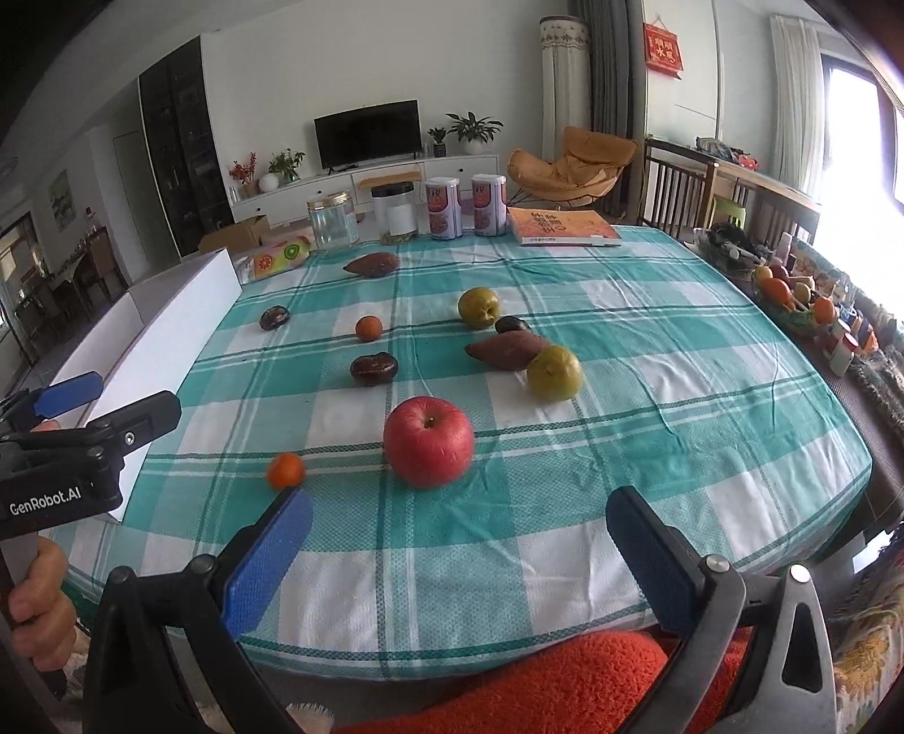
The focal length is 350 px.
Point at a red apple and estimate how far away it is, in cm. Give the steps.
Location: (428, 437)
Edge pixels: (414, 397), (443, 484)
Span in the image = sqrt((443 - 414)^2 + (484 - 397)^2) = 92 px
Physical span ≈ 6.7 cm
Depth = focal length * physical span / span in the image = 350 * 6.7 / 92 = 25.5 cm
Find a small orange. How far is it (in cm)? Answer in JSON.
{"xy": [287, 470], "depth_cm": 25.4}
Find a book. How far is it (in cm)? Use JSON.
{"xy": [531, 225], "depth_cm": 60.6}
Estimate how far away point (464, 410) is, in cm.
32.0
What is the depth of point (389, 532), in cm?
23.6
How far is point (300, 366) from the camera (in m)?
0.39
